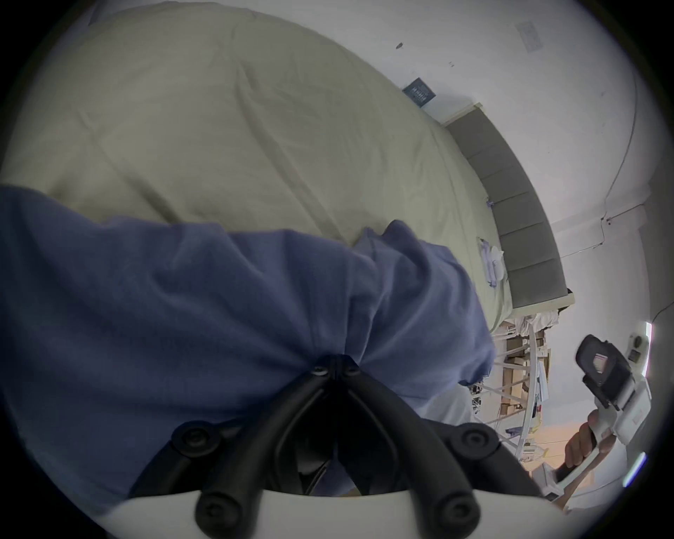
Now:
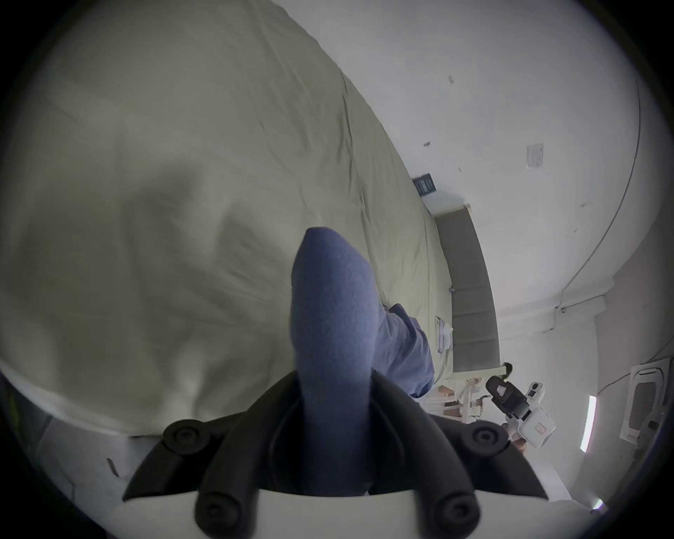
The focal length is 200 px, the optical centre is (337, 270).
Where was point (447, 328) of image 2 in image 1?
[496, 252]
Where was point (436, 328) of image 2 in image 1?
[482, 254]
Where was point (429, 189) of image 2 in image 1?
[427, 96]
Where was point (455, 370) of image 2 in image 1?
[515, 305]
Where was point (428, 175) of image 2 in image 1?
[418, 80]
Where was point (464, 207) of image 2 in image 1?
[476, 108]
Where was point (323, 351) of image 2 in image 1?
moved
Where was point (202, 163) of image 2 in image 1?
out of view
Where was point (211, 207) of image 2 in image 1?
out of view
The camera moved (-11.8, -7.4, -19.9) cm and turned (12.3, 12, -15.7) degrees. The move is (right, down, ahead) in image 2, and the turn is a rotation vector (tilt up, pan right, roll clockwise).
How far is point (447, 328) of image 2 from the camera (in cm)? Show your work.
Same point in image 1: (496, 252)
Lens distortion: too large to triangulate
Depth by eye ≈ 91.4 cm
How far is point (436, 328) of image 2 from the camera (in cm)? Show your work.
Same point in image 1: (482, 254)
Lens distortion: too large to triangulate
Depth by eye ≈ 75.7 cm
